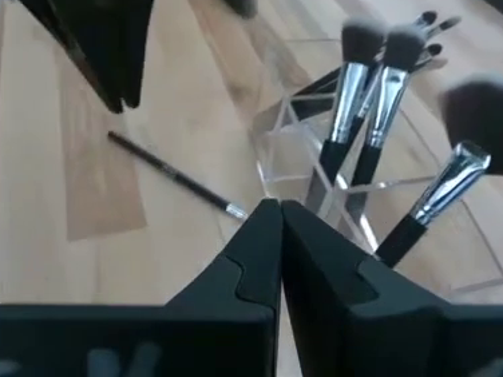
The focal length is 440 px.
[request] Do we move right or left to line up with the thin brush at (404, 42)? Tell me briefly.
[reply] I'm going with right.
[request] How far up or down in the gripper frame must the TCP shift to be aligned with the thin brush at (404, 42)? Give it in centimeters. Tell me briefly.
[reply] The thin brush at (404, 42) is 2.4 centimeters up.
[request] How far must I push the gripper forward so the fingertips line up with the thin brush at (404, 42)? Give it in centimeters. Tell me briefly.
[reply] 13.6 centimeters ahead.
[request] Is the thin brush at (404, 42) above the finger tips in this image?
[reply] Yes.
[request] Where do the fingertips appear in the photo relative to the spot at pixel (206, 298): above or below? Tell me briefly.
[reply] In the photo, the fingertips are above the spot at pixel (206, 298).
